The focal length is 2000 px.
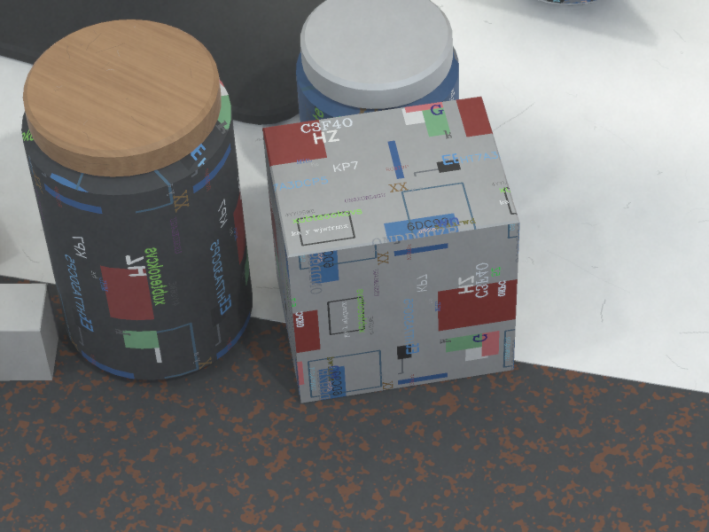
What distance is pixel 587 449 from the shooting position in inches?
33.80

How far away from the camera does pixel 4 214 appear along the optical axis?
0.96 metres

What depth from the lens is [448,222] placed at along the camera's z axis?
0.81 m

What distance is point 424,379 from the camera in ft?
2.89

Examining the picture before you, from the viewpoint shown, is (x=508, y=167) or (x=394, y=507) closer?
(x=394, y=507)

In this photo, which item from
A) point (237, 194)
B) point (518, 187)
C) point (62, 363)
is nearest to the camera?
point (237, 194)

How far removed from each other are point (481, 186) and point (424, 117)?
0.05 m

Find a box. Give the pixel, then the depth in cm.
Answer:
(393, 247), 81.1 cm

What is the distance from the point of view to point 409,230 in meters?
0.81

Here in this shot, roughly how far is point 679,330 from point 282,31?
0.873ft

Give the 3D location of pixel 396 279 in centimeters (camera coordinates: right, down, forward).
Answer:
(1.7, 0.6, 82.6)

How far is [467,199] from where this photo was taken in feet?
2.69

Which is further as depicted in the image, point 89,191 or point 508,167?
point 508,167

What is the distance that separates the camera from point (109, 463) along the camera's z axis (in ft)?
2.83

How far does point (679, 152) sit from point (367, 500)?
25.0cm

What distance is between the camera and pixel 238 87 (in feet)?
3.27

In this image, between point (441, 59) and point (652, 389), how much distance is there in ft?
0.56

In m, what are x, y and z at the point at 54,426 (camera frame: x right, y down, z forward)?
(-0.132, 0.070, 0.877)
